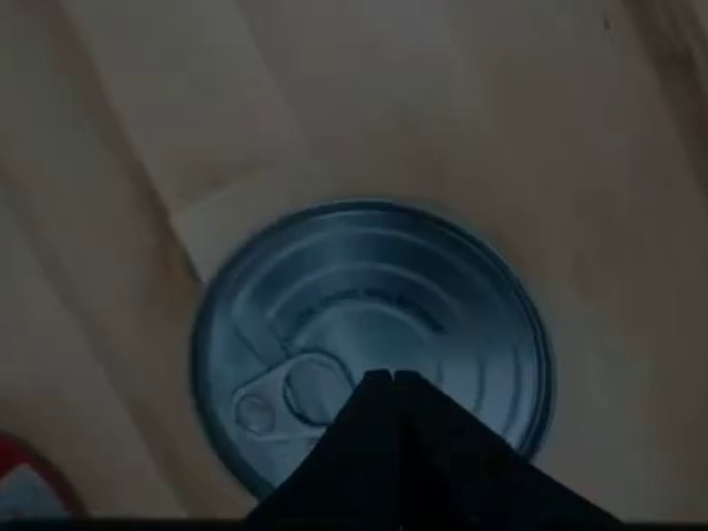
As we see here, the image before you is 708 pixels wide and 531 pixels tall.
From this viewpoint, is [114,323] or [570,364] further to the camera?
[114,323]

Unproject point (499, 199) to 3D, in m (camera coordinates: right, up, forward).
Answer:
(0.038, 0.017, 0.156)

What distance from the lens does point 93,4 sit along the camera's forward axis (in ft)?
0.53

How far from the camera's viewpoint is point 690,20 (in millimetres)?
141

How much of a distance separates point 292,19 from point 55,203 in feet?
0.29

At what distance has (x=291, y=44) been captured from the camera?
0.513ft

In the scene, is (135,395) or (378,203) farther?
(135,395)

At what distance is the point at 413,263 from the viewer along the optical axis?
0.14m

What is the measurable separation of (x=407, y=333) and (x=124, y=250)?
0.304ft

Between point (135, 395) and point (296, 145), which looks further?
point (135, 395)

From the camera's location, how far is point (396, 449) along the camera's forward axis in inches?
2.78

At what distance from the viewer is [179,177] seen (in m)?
0.17

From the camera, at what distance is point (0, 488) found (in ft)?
0.57

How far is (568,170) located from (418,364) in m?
0.06

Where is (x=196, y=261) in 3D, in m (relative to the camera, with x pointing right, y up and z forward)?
(-0.047, 0.001, 0.173)

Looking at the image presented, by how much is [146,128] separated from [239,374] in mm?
77

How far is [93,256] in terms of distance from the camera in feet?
0.58

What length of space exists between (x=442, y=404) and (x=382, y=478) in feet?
0.08

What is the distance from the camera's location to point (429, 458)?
7.3 centimetres

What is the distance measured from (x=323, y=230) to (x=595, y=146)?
72 millimetres

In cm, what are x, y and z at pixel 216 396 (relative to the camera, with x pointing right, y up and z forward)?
(-3.4, -3.3, 14.5)
